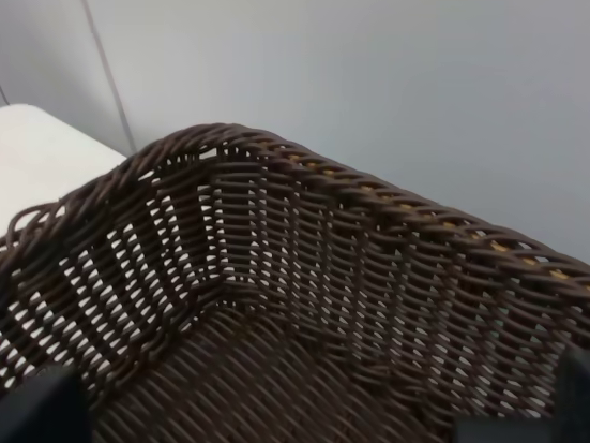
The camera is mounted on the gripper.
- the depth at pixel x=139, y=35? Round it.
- I'd say 19 in.
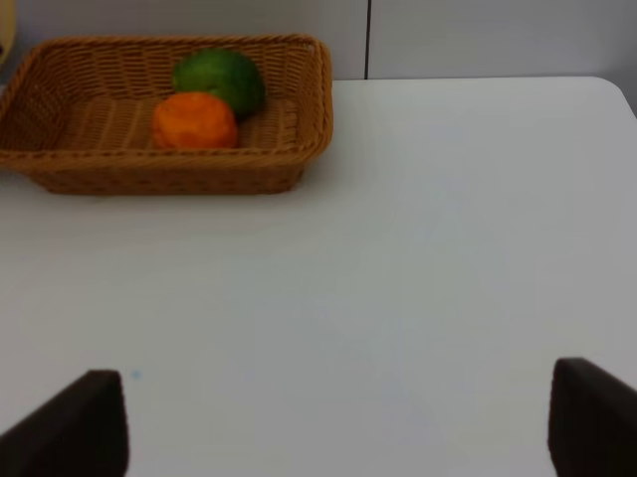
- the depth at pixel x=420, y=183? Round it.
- I'd say 23 in.
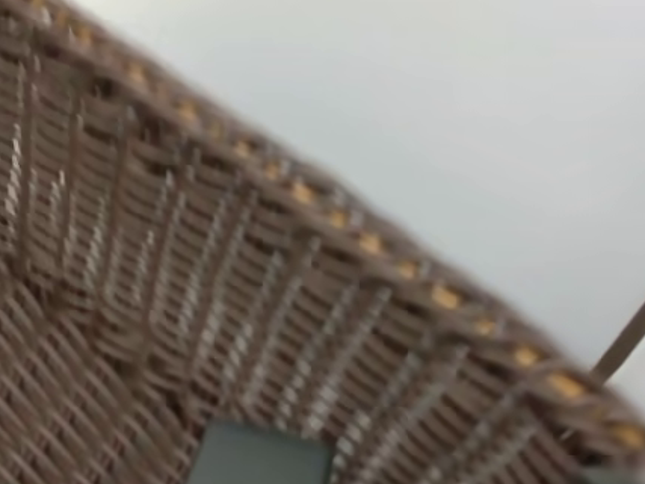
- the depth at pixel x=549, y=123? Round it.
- I'd say 12 in.
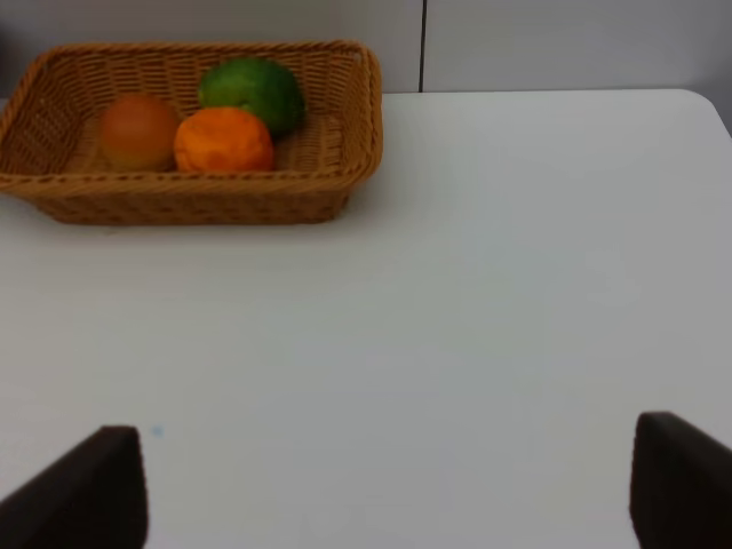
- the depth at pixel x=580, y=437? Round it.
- I'd say 17 in.
